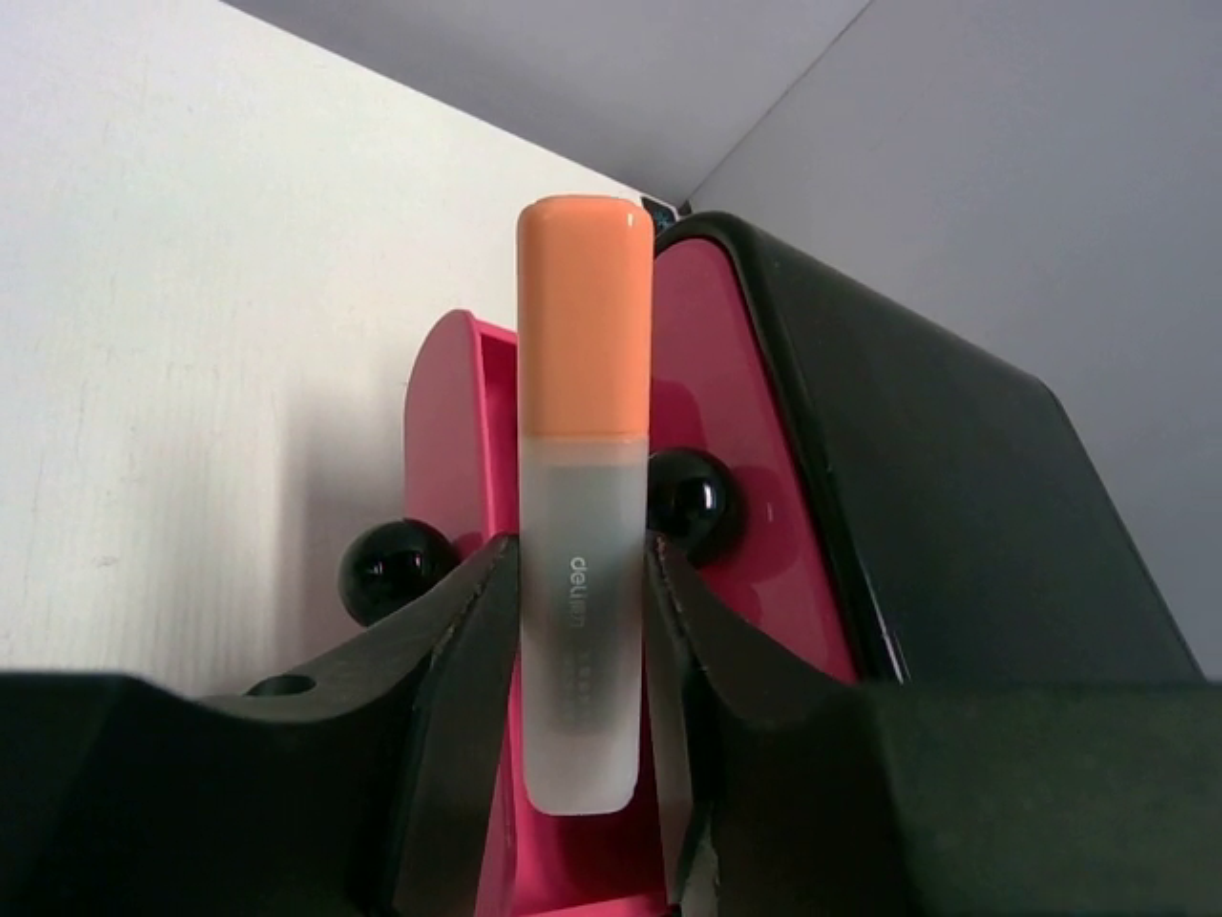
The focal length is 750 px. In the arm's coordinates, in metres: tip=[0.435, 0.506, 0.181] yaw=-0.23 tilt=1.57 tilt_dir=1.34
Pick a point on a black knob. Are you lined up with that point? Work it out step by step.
Black knob: at (396, 562)
Where the gripper would land if lowered vertically: (579, 553)
Error right in the picture ≈ -0.017 m
Error up in the picture ≈ 0.017 m
Picture right, in the arm's axes = (cos(yaw), sin(yaw)) = (cos(-0.23), sin(-0.23)) = (0.974, -0.228)
Picture up, in the arm's axes = (-sin(yaw), cos(yaw)) = (0.228, 0.974)
Move = error right · picture right + error up · picture up = -0.017 · (0.974, -0.228) + 0.017 · (0.228, 0.974) = (-0.013, 0.020) m
New position = tip + move = (0.435, 0.506) + (-0.013, 0.020) = (0.422, 0.526) m
Distance to move = √((-0.013)² + 0.020²) = 0.024 m
Lined up (within 0.02 m)? 0.024 ≥ 0.02, so no
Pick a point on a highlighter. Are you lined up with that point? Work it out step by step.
Highlighter: at (583, 247)
Where the gripper would land if lowered vertically: (579, 553)
Error right in the picture ≈ -0.031 m
Error up in the picture ≈ 0.026 m
Picture right, in the arm's axes = (cos(yaw), sin(yaw)) = (cos(-0.23), sin(-0.23)) = (0.974, -0.228)
Picture up, in the arm's axes = (-sin(yaw), cos(yaw)) = (0.228, 0.974)
Move = error right · picture right + error up · picture up = -0.031 · (0.974, -0.228) + 0.026 · (0.228, 0.974) = (-0.024, 0.032) m
New position = tip + move = (0.435, 0.506) + (-0.024, 0.032) = (0.411, 0.538) m
Distance to move = √((-0.024)² + 0.032²) = 0.040 m
Lined up (within 0.02 m)? 0.040 ≥ 0.02, so no
